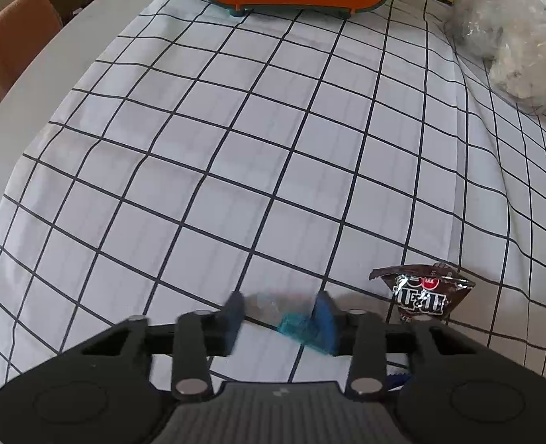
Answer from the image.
Prompt: Find the depth of pixel x=535, y=222. (in cm) Round it. Number only.
Response: 20

Prompt: From pixel x=535, y=222, how far is pixel x=278, y=81, in cm? Round it. Number only.
Response: 27

Prompt: Report the depth value at pixel x=479, y=238. (in cm) Round it. Number only.
Response: 19

Prompt: Estimate the true distance between pixel x=479, y=238 and pixel x=491, y=167. (in cm) Round it. Number only.
Response: 7

Prompt: Which one's nearer, pixel x=503, y=299 or pixel x=509, y=92?
Response: pixel x=503, y=299

Prompt: Could you estimate how far pixel x=278, y=81 is from the camera, in cm? Round it. Number only.
Response: 22

Prompt: Give the depth of pixel x=491, y=167 relative to the camera. (in cm) Round it. Number only.
Response: 21

